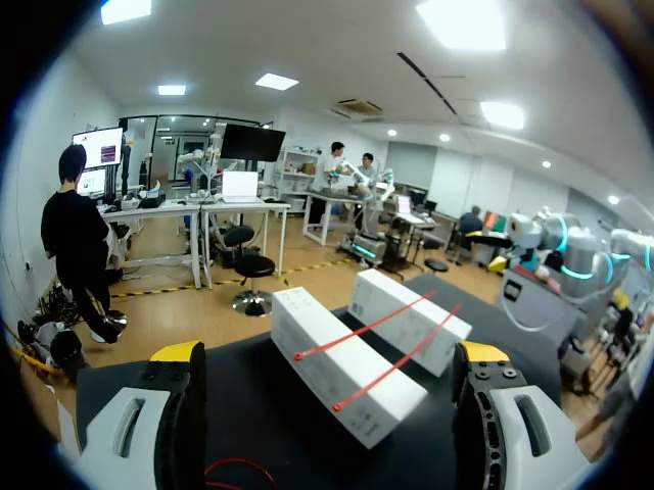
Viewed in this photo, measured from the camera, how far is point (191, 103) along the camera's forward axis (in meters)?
3.371

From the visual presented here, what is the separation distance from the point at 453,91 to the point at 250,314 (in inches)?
135.39

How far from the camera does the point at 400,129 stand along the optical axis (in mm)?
4258

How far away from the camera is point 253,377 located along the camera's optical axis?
30.1 cm

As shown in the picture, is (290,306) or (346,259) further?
(346,259)

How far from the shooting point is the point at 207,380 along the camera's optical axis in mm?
265

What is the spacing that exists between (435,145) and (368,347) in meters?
5.904

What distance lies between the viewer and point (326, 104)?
3.729 m

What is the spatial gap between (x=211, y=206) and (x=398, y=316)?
1.596m

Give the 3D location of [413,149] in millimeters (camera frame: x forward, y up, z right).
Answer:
(5278, 2879, 2276)

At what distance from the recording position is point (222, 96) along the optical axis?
10.557 ft

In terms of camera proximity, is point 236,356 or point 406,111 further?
point 406,111

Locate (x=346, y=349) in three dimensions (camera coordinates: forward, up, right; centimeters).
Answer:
(26.8, -13.0, 2.0)

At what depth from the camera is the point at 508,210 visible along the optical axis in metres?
3.599

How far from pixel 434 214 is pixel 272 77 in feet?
14.437

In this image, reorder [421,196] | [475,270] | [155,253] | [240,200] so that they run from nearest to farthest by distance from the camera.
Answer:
[240,200] < [155,253] < [475,270] < [421,196]

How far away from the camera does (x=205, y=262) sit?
1.763 meters

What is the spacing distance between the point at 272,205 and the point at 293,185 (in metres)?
3.035

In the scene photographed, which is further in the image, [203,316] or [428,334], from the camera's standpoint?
[203,316]

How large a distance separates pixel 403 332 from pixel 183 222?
384.5 cm

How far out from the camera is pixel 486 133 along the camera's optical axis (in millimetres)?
2592

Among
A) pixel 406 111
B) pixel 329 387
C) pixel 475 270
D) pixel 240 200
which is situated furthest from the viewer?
pixel 475 270

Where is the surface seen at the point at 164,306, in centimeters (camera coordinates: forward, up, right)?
(131.9, -44.0, -135.3)
